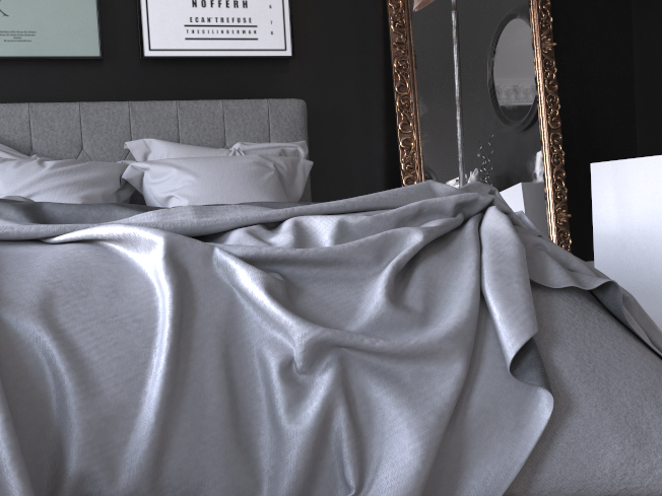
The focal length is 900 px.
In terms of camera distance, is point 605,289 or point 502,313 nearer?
point 502,313

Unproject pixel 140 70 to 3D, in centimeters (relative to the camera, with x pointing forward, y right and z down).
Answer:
(459, -96, -90)

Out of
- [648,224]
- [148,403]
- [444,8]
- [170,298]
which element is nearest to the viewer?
[148,403]

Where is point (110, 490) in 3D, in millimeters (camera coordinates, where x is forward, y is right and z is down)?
(1754, -428, 471)

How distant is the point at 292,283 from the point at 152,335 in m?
0.35

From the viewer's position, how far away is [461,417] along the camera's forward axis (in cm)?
197

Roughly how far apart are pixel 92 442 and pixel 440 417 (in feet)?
2.33

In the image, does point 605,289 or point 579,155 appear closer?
point 605,289

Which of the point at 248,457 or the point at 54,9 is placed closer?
the point at 248,457

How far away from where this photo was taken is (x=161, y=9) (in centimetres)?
456

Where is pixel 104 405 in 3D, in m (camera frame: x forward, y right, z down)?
(1.80, -0.45, 0.31)

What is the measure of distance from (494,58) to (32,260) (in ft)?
11.6

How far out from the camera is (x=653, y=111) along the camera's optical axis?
5208mm

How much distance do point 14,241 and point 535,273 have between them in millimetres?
1274

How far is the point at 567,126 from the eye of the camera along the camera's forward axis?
17.2 feet

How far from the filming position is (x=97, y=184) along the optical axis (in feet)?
12.9

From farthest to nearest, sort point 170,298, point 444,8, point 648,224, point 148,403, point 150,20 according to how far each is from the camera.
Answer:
point 444,8 → point 150,20 → point 648,224 → point 170,298 → point 148,403

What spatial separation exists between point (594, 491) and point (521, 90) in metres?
3.42

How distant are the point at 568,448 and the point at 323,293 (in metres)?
0.65

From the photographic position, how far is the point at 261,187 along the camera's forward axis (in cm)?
402

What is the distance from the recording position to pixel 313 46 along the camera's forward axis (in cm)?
483

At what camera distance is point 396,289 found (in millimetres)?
2074

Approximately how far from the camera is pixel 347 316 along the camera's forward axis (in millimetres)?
2015
